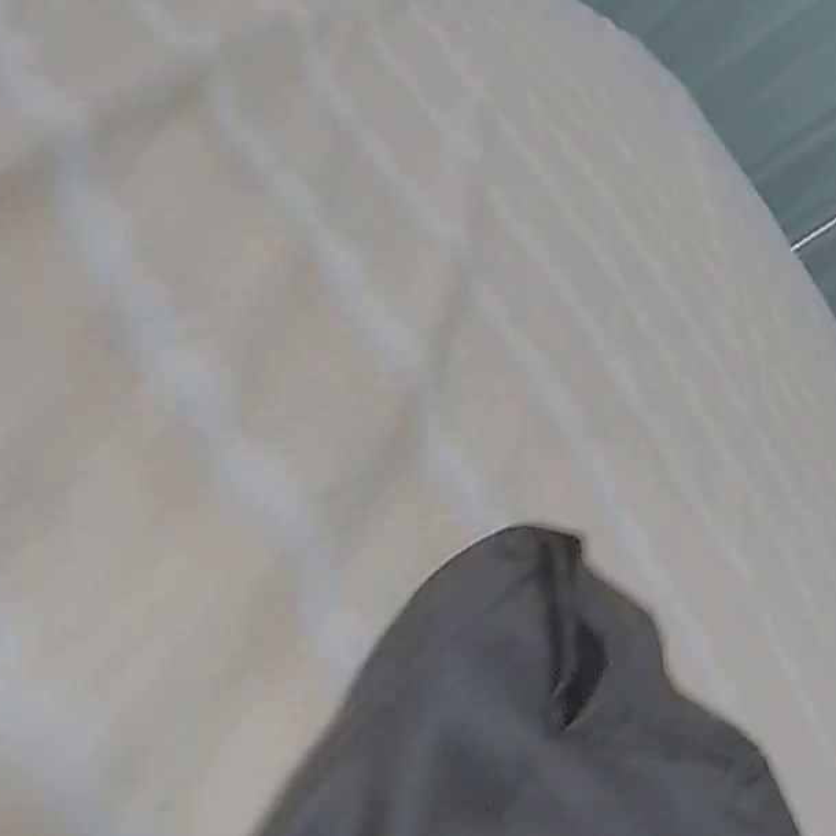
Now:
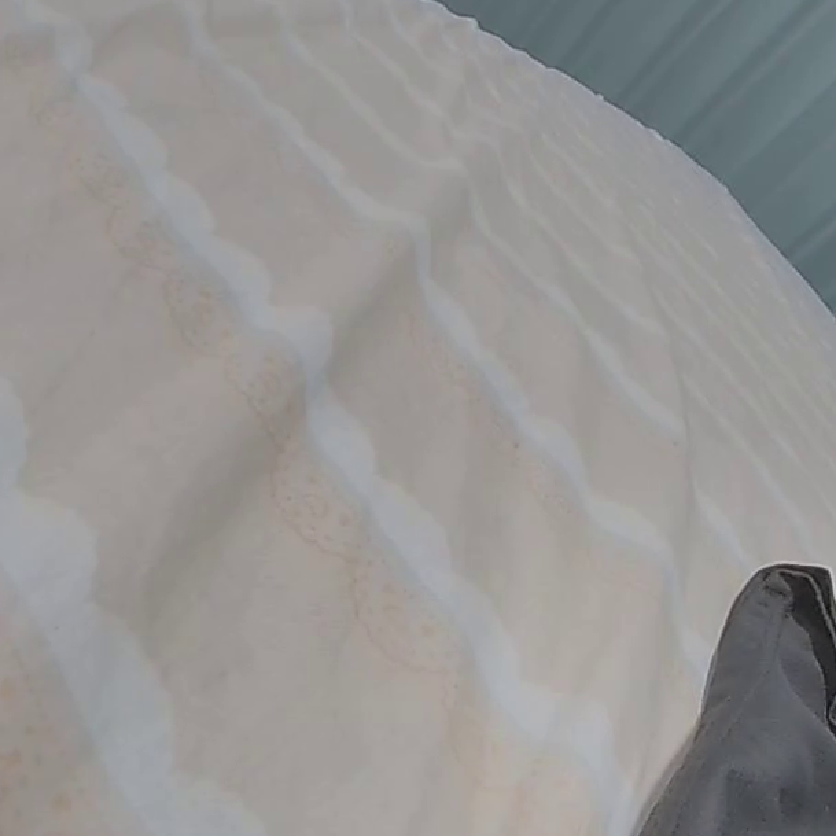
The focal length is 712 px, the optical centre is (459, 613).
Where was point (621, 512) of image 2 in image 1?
[267, 462]
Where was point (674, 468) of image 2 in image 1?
[396, 403]
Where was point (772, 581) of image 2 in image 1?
[510, 544]
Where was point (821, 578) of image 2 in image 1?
[572, 544]
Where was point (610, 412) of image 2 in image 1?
[315, 333]
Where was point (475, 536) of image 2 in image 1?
[7, 503]
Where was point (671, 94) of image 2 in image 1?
out of view
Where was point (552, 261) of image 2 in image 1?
[323, 148]
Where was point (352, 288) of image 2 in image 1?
out of view
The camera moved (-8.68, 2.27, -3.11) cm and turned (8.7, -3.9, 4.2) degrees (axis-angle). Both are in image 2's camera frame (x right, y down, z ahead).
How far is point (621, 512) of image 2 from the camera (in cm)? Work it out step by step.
In image 1: (267, 462)
Lens distortion: small
Without the rotation = (267, 462) rotated by (-8.7, 3.9, -4.2) degrees = (315, 586)
Shift in x = 315 - 621 = -306 px
Pixels from centre = 315 - 459 = -144 px
Depth = (focal length · move right - pixels from centre · move ahead) / shift = (712 · (-8.68) - (-144) · (-3.11)) / (-306) = (-6180.16 - 447.84) / (-306) = -6628 / (-306) = 21.7 cm
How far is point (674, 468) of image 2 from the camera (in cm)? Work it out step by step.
In image 1: (396, 403)
Lens distortion: small
Without the rotation = (396, 403) rotated by (-8.7, 3.9, -4.2) degrees = (435, 520)
Shift in x = 435 - 674 = -239 px
Pixels from centre = 435 - 459 = -24 px
Depth = (focal length · move right - pixels from centre · move ahead) / shift = (712 · (-8.68) - (-24) · (-3.11)) / (-239) = (-6180.16 - 74.64) / (-239) = -6254.8 / (-239) = 26.2 cm
